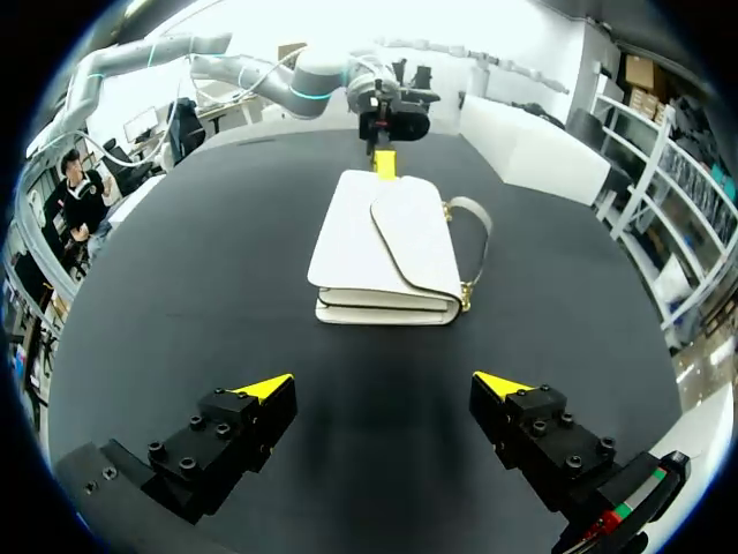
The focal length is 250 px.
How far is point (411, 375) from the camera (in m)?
0.204
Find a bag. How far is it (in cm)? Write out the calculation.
Location: (385, 249)
Edges: (314, 246), (454, 249)
Size in pixels = sqrt((454 - 314)^2 + (249 - 246)^2) = 140 px
Physical size: about 12.8 cm
Depth = focal length * physical size / size in pixels = 250 * 12.8 / 140 = 22.9 cm
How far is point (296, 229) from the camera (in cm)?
31.6
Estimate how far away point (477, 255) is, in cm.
30.1
